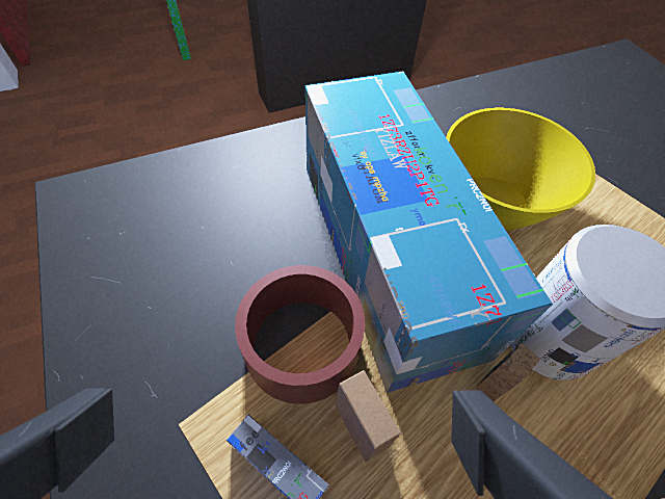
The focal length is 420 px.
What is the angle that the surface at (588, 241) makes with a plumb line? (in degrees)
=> about 90 deg
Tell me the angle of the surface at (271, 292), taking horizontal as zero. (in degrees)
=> about 90 deg
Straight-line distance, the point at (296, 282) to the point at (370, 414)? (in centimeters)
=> about 12 cm
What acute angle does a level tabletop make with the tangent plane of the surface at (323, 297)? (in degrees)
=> about 90 deg
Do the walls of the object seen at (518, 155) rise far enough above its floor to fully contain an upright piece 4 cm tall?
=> yes
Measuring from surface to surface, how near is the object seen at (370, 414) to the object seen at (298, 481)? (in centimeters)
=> about 3 cm
